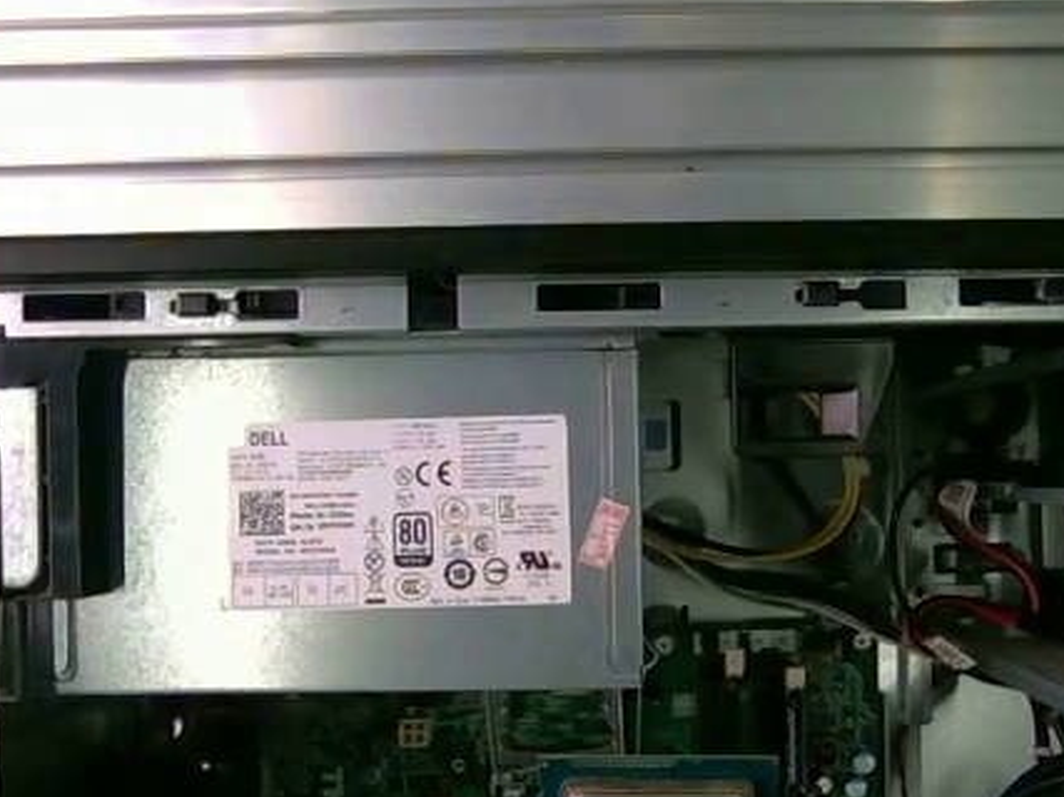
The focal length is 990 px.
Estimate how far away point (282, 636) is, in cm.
22.2
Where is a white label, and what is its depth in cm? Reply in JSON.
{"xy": [357, 514], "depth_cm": 22.2}
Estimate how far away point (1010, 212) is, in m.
0.382
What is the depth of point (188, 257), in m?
0.209
